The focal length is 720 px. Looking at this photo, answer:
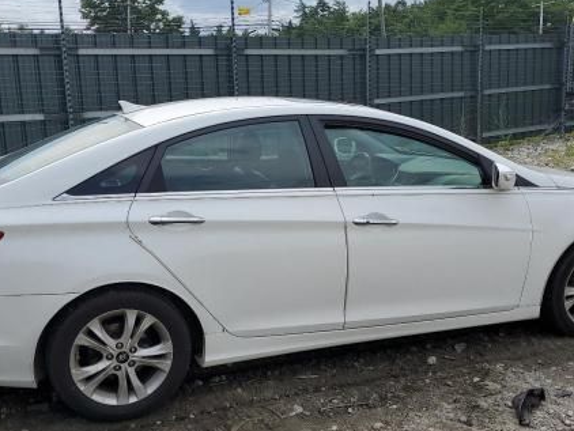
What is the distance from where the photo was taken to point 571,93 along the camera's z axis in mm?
16735

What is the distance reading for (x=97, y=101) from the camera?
10.4 m

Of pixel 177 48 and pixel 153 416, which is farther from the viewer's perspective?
pixel 177 48

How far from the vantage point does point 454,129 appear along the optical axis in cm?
1494

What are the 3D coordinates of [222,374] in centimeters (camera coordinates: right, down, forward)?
(-36, 90, 401)

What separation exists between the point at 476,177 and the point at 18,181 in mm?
2476

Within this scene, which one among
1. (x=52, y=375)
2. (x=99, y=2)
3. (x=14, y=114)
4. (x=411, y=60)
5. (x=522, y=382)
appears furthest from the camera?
(x=99, y=2)

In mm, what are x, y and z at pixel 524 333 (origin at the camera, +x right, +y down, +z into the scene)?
(1519, 759, 4610)

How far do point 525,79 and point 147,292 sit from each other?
47.0 ft

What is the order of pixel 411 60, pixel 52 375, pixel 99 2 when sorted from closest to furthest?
pixel 52 375, pixel 411 60, pixel 99 2

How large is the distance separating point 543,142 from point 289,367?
13.2 meters

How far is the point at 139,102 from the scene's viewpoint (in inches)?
425

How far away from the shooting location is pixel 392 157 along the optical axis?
13.1 ft

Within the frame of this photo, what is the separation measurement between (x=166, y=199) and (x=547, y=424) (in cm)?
215

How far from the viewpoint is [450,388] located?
3.88 metres

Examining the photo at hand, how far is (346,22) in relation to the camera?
45.1 m

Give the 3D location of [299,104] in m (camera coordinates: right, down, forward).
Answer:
(0.07, -0.61, 3.99)

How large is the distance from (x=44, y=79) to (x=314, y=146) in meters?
7.20

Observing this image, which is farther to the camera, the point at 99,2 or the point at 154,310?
the point at 99,2

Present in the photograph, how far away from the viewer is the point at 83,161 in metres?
3.41

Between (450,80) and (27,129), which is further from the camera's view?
(450,80)

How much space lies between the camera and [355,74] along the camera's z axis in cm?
1314

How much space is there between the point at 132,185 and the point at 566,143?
45.5 feet
